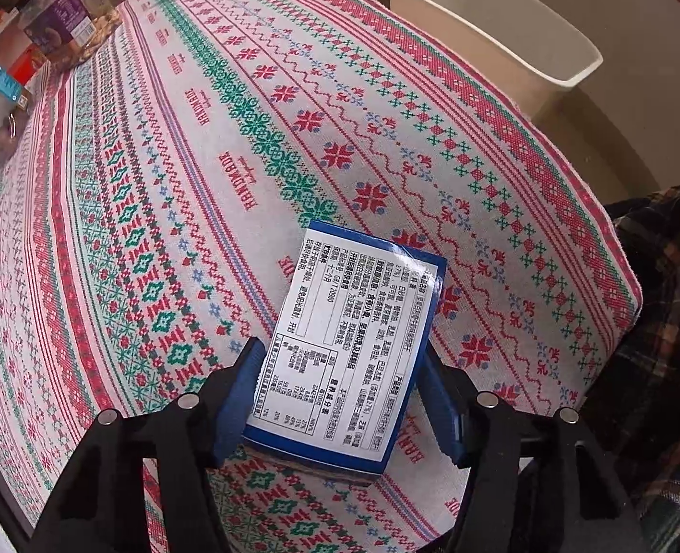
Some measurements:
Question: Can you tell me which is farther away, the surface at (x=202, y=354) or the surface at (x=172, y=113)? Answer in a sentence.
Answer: It would be the surface at (x=172, y=113).

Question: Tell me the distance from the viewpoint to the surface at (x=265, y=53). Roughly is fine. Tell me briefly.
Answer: Close to 155 millimetres.

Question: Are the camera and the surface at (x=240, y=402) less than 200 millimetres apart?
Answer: Yes

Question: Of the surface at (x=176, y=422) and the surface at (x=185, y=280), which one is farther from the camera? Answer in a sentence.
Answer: The surface at (x=185, y=280), it's more distant.

